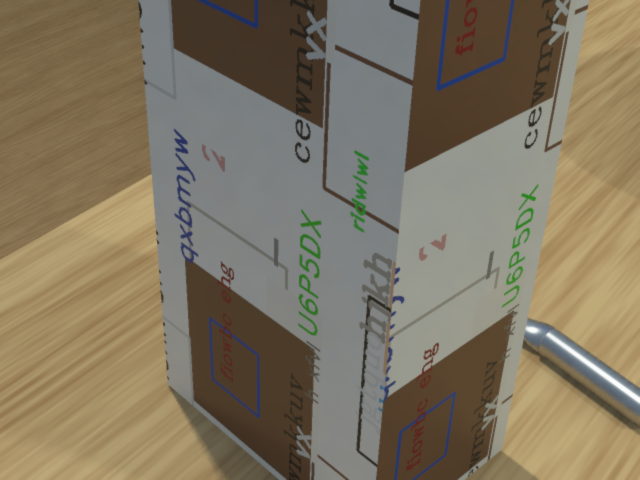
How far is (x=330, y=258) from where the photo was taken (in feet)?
0.819

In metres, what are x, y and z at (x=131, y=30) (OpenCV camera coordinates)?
(-0.457, -0.508, 2.452)

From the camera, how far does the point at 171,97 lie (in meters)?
0.275

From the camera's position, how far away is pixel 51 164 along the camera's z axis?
193.7cm

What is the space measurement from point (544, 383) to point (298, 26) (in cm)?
18.4

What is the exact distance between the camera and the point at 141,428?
332mm

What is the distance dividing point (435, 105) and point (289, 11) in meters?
0.040

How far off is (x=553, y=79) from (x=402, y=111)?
2.11 inches

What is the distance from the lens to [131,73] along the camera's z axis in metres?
2.263

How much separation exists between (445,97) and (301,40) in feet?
0.116

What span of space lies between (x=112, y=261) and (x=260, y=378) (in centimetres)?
13.0

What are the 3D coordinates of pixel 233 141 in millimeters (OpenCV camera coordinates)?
(-22, -25, 261)

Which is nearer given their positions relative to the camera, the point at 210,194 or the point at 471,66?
the point at 471,66

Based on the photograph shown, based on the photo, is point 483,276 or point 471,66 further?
point 483,276

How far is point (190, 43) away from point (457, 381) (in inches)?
4.61

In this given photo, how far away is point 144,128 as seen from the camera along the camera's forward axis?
206.2 cm

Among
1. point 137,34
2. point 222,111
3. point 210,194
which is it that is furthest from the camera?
point 137,34

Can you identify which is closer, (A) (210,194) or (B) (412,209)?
(B) (412,209)

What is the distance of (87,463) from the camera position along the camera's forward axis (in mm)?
319

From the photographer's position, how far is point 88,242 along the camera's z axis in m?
0.416

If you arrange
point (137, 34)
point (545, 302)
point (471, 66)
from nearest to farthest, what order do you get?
point (471, 66) < point (545, 302) < point (137, 34)

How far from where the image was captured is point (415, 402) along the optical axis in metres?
0.270

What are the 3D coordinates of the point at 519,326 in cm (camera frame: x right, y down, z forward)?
(5.8, 2.5, 29.5)
